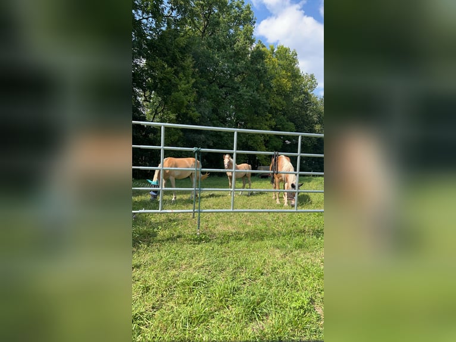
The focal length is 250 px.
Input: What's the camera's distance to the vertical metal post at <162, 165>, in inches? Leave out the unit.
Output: 171.6
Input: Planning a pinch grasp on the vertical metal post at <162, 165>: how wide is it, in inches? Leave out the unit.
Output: 1.6
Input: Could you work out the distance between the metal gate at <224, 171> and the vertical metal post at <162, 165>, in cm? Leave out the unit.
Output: 110.6
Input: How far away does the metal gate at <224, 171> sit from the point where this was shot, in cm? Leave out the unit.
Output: 450.1
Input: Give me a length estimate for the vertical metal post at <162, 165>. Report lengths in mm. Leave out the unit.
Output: 1458
